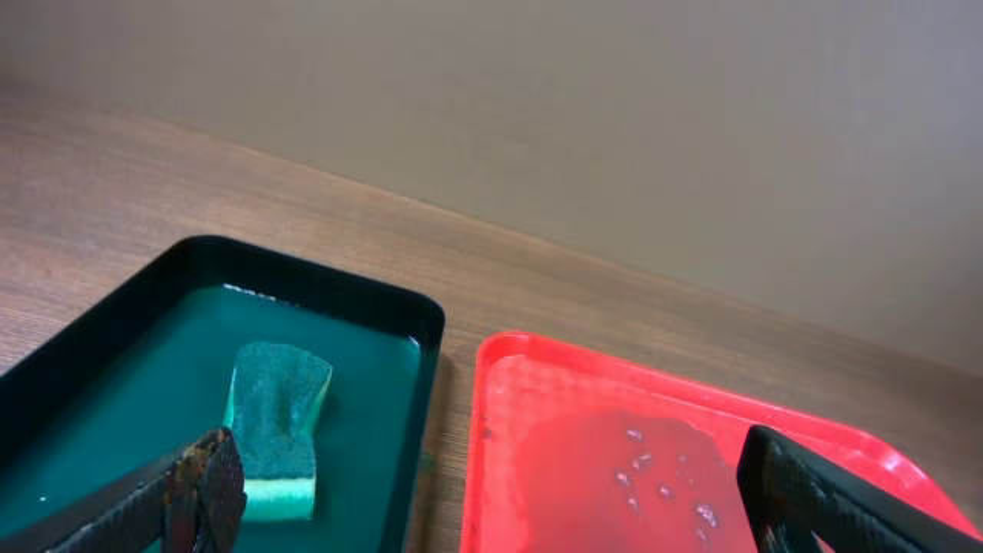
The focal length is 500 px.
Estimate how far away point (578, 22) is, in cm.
51.0
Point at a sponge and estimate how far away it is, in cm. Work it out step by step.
Pixel: (281, 377)
Edges: (261, 520), (284, 345)
Apparent size = sqrt((284 - 261)**2 + (520 - 345)**2) = 177 px
Real size ~ 9.4 cm
Depth = focal length * real size / apparent size = 500 * 9.4 / 177 = 26.6 cm
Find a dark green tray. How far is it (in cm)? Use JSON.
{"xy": [117, 392], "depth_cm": 26.6}
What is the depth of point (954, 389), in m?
0.663
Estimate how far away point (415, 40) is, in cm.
52.0
